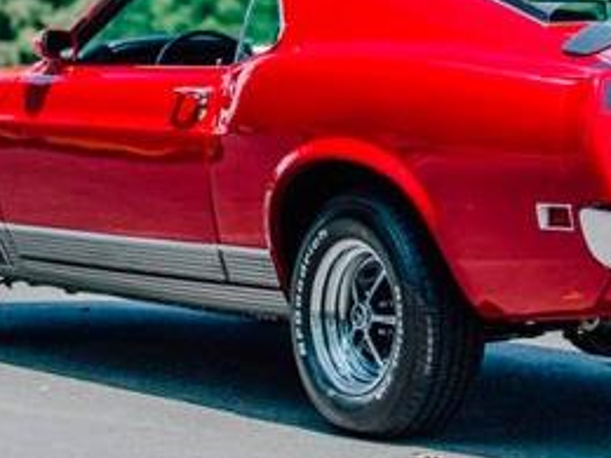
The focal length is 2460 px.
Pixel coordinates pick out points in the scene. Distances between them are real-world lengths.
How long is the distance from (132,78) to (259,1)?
57cm

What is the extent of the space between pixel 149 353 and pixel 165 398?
1318 millimetres

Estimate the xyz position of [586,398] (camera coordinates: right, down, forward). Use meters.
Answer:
(1.00, 0.60, 8.75)

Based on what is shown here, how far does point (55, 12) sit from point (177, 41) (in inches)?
1679

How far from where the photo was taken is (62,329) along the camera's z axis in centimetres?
1089

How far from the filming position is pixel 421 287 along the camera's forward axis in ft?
24.1

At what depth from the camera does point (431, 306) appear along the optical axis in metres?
7.36

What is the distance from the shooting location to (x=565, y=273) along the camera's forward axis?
6.96 metres

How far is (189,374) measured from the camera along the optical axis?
9.37m

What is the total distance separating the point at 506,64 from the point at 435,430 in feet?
3.95

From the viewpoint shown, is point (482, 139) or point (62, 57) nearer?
point (482, 139)

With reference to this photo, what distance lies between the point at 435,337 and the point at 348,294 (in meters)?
0.54

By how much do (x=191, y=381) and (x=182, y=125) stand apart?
3.91ft

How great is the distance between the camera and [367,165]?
752 cm

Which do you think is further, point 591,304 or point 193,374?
point 193,374

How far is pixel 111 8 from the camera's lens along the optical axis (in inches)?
352

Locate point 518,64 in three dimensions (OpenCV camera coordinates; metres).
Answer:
(0.62, -0.48, 7.11)

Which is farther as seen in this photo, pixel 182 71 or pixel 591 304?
pixel 182 71

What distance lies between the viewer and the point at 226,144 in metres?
8.17

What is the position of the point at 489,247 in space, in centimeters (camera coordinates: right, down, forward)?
(53, 5, 712)

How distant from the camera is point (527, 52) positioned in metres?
7.21
